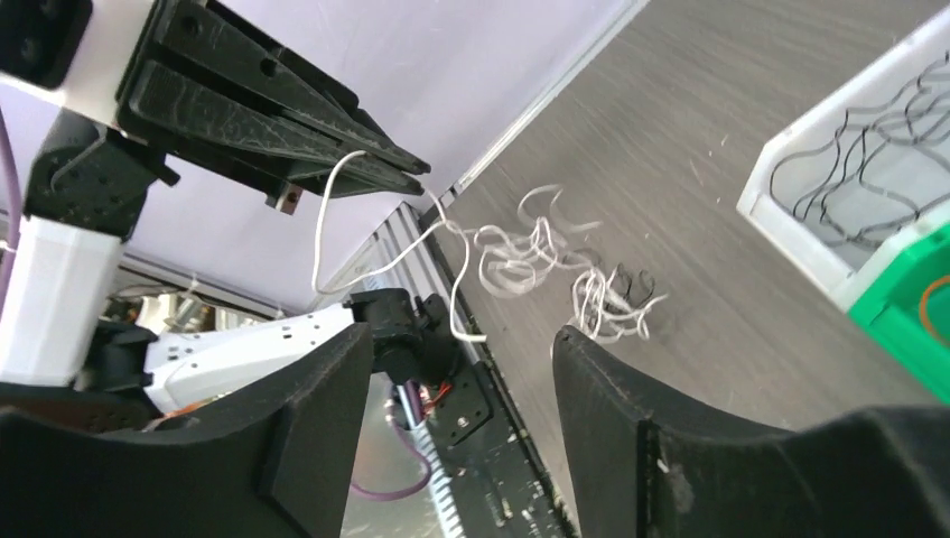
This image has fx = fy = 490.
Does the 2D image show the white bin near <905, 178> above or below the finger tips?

Above

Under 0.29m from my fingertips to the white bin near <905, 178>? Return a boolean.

False

